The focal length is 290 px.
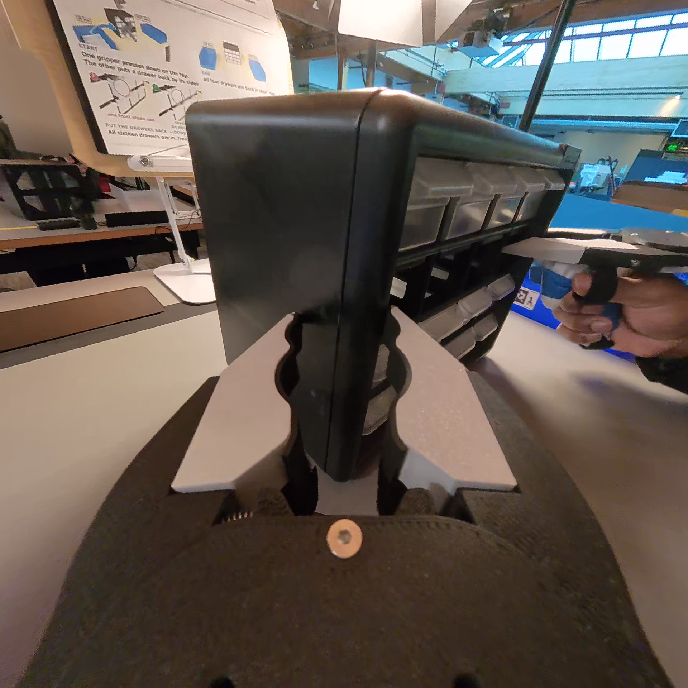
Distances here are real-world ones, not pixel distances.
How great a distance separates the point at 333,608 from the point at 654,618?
0.782ft

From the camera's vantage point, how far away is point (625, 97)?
470.6 centimetres

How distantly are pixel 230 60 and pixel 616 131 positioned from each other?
7.388 m

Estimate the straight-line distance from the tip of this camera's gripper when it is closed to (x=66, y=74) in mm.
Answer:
451

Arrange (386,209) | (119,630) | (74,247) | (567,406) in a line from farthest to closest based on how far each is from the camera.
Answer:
1. (74,247)
2. (567,406)
3. (386,209)
4. (119,630)

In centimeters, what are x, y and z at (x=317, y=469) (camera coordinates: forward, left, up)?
(21.3, 1.9, -9.3)

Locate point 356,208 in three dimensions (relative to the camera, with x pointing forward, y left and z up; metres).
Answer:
(0.107, -0.005, 0.050)

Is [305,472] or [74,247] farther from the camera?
[74,247]

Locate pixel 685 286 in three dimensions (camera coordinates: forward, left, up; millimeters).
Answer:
(255, -302, 51)

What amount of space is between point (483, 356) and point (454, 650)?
0.339 meters

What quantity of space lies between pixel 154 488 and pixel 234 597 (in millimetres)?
31

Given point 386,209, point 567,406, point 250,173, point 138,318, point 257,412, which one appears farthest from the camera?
point 138,318

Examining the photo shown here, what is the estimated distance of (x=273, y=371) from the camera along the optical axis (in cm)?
9.4

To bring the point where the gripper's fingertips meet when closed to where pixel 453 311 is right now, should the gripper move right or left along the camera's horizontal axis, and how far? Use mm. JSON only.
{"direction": "right", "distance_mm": 80}

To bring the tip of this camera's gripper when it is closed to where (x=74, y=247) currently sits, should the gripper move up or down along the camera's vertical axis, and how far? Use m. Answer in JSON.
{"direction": "up", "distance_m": 0.406}

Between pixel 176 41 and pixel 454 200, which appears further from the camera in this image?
pixel 176 41

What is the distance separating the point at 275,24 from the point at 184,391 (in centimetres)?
56.9

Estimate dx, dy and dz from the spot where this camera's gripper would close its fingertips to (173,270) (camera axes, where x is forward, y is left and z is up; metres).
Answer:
(0.327, 0.282, 0.106)

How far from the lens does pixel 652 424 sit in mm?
287

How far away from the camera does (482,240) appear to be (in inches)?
7.72

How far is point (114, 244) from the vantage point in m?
1.336

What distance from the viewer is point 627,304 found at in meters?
0.270

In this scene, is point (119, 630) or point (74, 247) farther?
point (74, 247)

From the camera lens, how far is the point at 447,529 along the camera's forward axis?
5.2 cm

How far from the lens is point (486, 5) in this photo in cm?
447.5

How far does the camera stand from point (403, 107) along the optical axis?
0.090 metres

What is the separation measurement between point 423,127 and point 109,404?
0.982 feet
